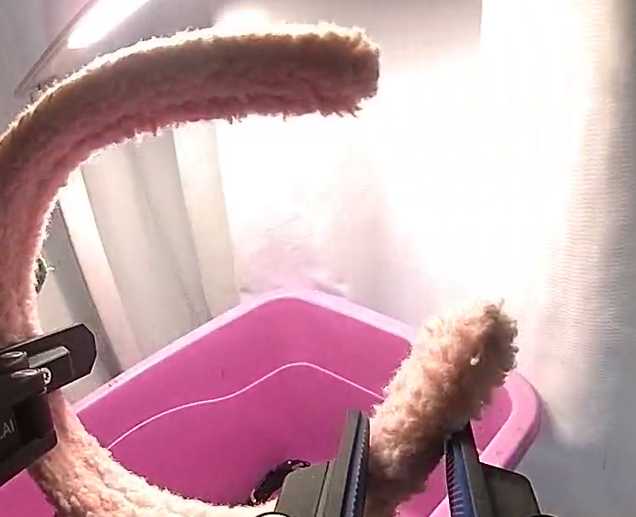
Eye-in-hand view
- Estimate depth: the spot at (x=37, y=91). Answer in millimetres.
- 388 mm.
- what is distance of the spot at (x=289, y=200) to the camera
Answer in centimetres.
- 38.5 cm.
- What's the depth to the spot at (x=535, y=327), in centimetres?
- 25.9 cm.
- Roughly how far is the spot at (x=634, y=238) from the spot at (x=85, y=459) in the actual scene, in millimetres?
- 222 mm.
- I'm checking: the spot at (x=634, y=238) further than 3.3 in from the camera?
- Yes.
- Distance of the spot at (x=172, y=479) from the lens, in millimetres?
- 390 mm.
